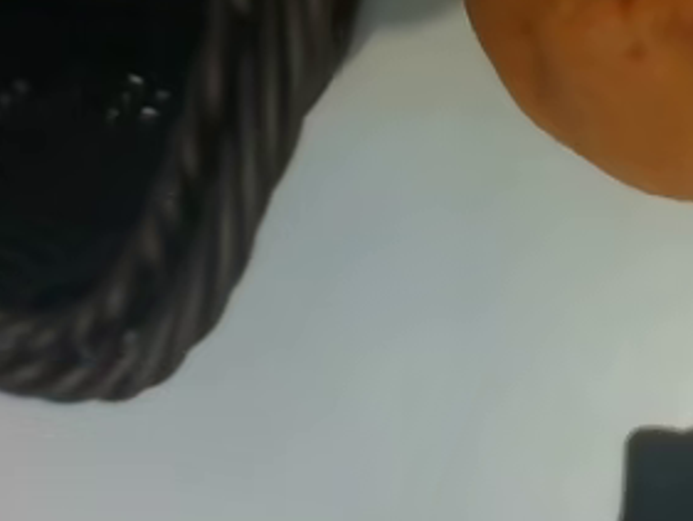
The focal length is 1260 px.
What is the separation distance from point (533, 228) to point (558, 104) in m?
0.064

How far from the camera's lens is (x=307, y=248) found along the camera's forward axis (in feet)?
1.022

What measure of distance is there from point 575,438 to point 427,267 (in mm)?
53

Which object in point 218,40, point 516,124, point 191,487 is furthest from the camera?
point 191,487

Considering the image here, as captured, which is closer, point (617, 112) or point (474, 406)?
point (617, 112)

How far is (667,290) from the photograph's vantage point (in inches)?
10.98

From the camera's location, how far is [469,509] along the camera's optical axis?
315mm

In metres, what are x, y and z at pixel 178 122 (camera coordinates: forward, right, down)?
(0.201, -0.026, -0.022)

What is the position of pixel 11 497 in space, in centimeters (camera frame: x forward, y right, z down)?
(37.0, -9.0, 6.3)

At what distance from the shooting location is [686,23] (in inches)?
7.71

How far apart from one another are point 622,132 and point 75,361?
10.0 centimetres

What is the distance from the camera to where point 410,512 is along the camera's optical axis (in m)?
0.322

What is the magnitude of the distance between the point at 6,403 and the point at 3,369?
140mm

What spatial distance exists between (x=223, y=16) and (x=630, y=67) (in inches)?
2.60

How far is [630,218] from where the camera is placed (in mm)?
278

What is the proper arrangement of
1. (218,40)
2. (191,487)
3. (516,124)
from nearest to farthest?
(218,40) < (516,124) < (191,487)

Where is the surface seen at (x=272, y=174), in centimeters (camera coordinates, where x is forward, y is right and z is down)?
(20.3, -1.2, -1.4)

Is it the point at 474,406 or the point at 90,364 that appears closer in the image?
the point at 90,364

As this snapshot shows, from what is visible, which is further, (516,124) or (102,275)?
(516,124)

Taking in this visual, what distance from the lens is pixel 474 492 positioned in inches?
12.33

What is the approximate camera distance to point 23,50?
0.309 m

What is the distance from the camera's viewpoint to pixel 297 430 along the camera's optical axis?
1.076 ft

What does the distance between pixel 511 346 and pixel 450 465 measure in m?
0.035
